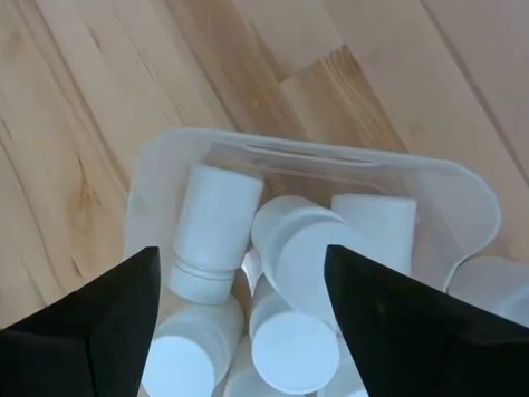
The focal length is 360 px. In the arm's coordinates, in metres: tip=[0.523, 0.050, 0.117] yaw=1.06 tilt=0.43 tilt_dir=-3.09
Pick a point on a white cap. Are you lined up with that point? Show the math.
White cap: pixel (296, 273)
Where the gripper would land: (260, 248)
Gap right in the image ≈ 0.014 m
Gap up in the image ≈ -0.008 m
Image right, in the arm's axes = (cos(yaw), sin(yaw)) = (cos(1.06), sin(1.06)) = (0.489, 0.872)
Image up, in the arm's axes = (-sin(yaw), cos(yaw)) = (-0.872, 0.489)
Move = gap right × image right + gap up × image up = 0.014 × (0.489, 0.872) + (-0.008) × (-0.872, 0.489) = (0.014, 0.008) m
Target = tip + move = (0.523, 0.050) + (0.014, 0.008) = (0.537, 0.058) m
Distance to move = √(0.014² + 0.008²) = 0.016 m
Lined up (within 0.02 m)? 0.016 < 0.02, so yes
